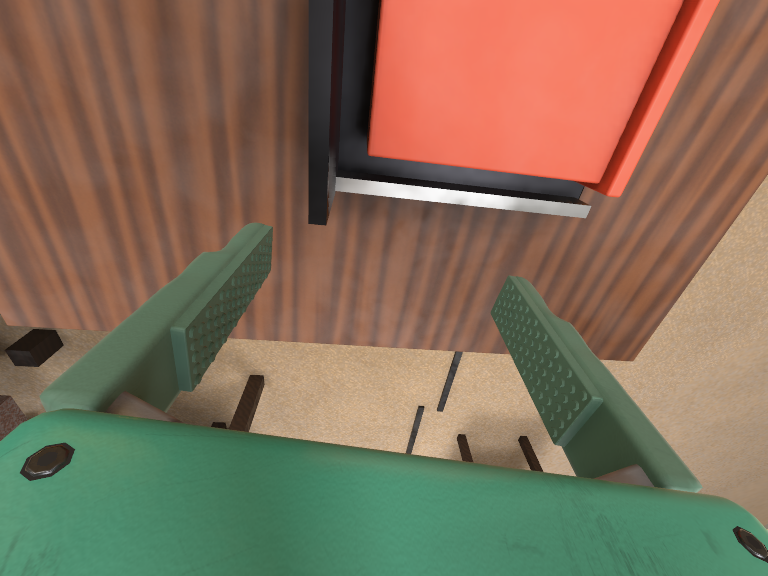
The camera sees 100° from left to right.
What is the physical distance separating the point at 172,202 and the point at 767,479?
3.730 meters

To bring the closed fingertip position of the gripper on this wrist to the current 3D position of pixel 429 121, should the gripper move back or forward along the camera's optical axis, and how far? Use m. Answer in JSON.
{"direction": "forward", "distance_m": 0.036}

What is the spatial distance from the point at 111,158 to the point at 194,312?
258mm

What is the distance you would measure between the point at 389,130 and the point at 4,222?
0.336 m

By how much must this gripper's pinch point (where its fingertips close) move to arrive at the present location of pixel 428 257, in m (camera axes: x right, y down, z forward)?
(0.040, -0.023, 0.164)

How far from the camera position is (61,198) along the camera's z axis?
0.865 feet

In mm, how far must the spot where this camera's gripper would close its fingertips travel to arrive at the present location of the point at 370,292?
182

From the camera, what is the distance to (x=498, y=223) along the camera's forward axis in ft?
0.968

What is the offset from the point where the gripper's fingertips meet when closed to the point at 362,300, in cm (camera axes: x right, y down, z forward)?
(-2.5, 2.0, 18.6)

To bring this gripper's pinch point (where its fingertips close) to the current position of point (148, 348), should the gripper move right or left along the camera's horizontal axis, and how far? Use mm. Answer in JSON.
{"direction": "left", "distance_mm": 52}

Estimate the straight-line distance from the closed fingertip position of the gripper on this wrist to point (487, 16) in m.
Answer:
0.137

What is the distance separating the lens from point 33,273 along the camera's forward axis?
29.7 cm

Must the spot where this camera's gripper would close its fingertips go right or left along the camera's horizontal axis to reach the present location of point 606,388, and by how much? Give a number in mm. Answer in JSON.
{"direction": "right", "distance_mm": 59}

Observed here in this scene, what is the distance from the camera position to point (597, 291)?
1.121 feet

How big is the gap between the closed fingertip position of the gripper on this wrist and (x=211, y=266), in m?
0.073

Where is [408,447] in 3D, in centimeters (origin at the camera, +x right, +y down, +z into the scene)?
(13.6, 88.7, 179.2)

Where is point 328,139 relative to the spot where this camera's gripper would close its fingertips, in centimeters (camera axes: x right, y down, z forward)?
(-3.0, -6.7, 1.4)

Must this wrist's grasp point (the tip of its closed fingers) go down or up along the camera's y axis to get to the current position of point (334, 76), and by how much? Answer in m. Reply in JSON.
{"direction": "up", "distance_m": 0.100}

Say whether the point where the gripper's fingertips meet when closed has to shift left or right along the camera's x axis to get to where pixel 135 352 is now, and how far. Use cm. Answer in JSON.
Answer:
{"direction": "left", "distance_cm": 5.3}

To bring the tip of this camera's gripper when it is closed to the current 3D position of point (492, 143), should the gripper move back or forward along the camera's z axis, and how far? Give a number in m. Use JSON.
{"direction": "forward", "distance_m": 0.044}
